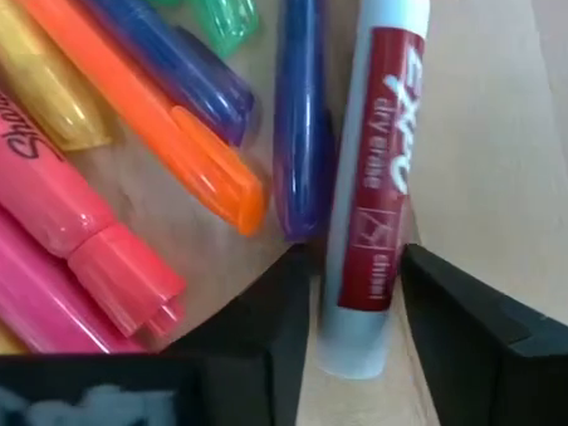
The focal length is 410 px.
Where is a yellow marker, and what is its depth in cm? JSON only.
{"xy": [57, 97], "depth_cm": 9.4}
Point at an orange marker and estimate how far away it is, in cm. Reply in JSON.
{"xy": [202, 161], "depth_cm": 9.1}
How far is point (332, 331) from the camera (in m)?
0.092
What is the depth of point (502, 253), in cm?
10.7
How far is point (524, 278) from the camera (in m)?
0.108
